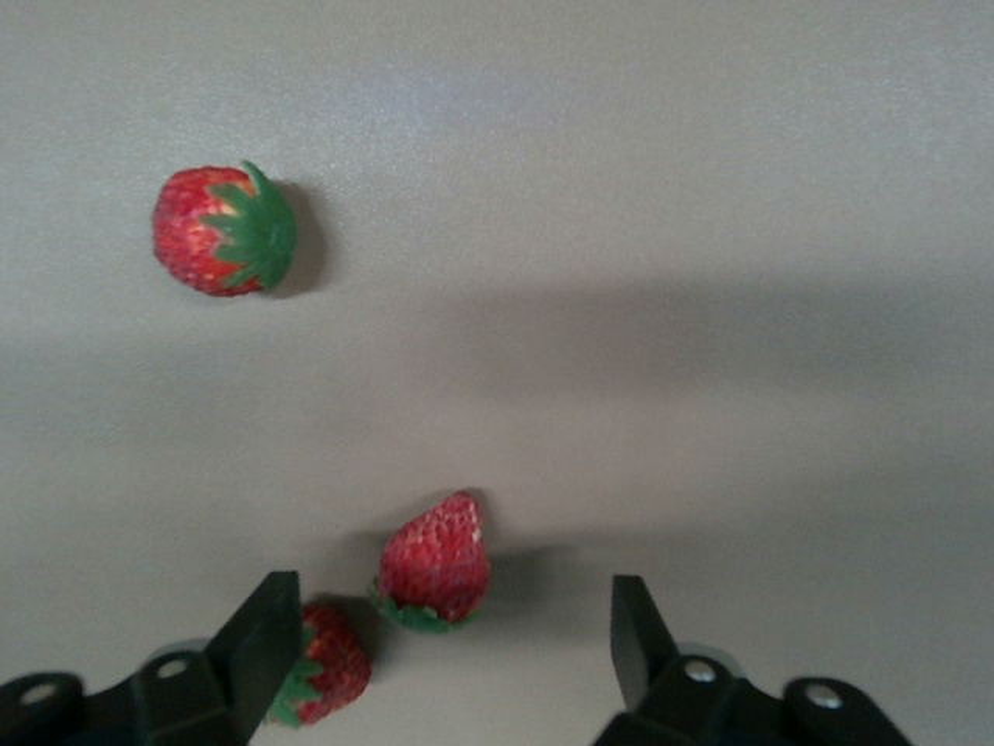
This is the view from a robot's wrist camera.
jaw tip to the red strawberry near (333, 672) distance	4.2 cm
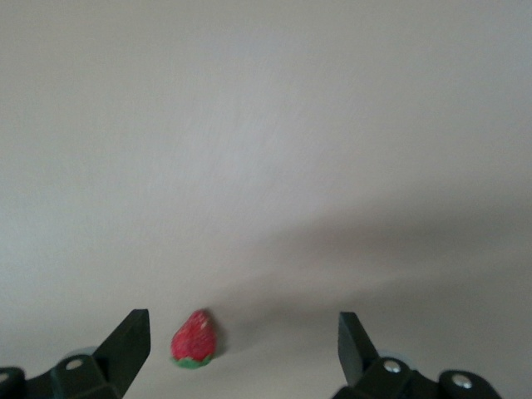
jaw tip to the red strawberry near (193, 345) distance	8.6 cm
